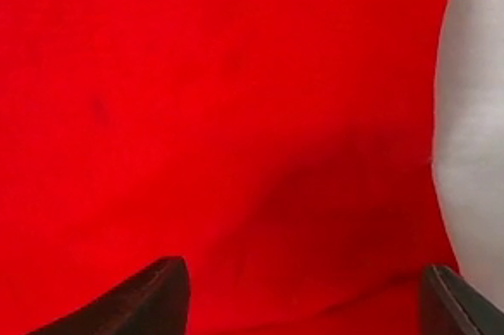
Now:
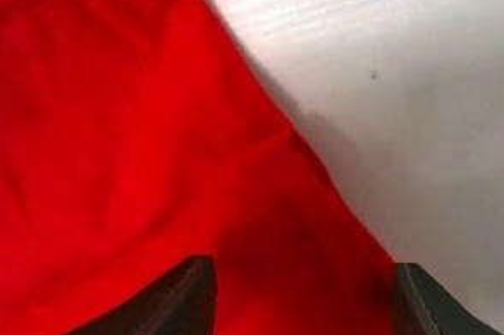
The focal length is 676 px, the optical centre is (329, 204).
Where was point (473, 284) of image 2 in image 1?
out of view
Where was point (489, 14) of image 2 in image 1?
out of view
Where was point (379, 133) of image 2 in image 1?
out of view
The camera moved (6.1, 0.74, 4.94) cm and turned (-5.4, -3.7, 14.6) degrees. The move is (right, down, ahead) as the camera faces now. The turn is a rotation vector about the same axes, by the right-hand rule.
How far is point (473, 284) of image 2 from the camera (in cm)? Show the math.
Match in image 1: out of view, so can't triangulate
Estimated depth ≈ 17.5 cm
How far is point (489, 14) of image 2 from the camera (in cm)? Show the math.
Match in image 1: out of view, so can't triangulate
Estimated depth ≈ 13.1 cm
